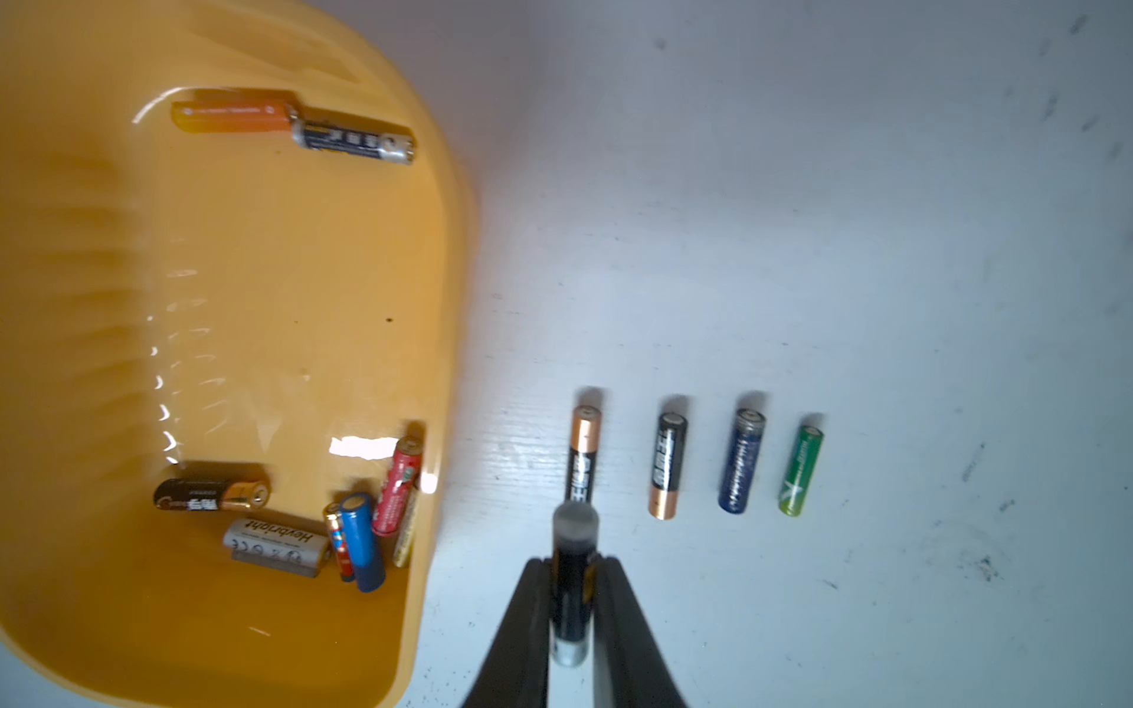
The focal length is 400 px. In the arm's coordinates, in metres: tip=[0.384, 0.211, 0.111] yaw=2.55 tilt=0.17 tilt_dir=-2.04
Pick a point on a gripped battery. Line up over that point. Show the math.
Gripped battery: pixel (571, 589)
Going straight down, the gripper lands at: (567, 578)
Offset right in the picture ≈ 0.001 m
Offset up in the picture ≈ 0.006 m (as if seen from straight overhead; perspective puts the point's pixel below the landing spot)
Picture right, in the arm's axes = (cos(yaw), sin(yaw)) = (cos(2.55), sin(2.55)) = (-0.830, 0.558)
Picture up, in the arm's axes = (-sin(yaw), cos(yaw)) = (-0.558, -0.830)
Move = offset right × picture right + offset up × picture up = 0.001 × (-0.830, 0.558) + 0.006 × (-0.558, -0.830) = (-0.004, -0.004) m
Target = tip + move = (0.384, 0.211) + (-0.004, -0.004) = (0.380, 0.207) m
Length of the move = √((-0.004)² + (-0.004)²) = 0.006 m
Already lined up (within 0.02 m)? 0.006 < 0.02, so yes
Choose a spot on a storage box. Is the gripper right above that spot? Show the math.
Storage box: pixel (257, 295)
Going straight down, the gripper lands at: (567, 578)
Offset right in the picture ≈ -0.139 m
Offset up in the picture ≈ 0.047 m
Picture right, in the arm's axes = (cos(yaw), sin(yaw)) = (cos(2.55), sin(2.55)) = (-0.830, 0.558)
Picture up, in the arm's axes = (-sin(yaw), cos(yaw)) = (-0.558, -0.830)
Move = offset right × picture right + offset up × picture up = -0.139 × (-0.830, 0.558) + 0.047 × (-0.558, -0.830) = (0.089, -0.117) m
Target = tip + move = (0.384, 0.211) + (0.089, -0.117) = (0.473, 0.094) m
Length of the move = √(0.089² + (-0.117)²) = 0.147 m
Lined up (within 0.02 m)? 0.147 ≥ 0.02, so no
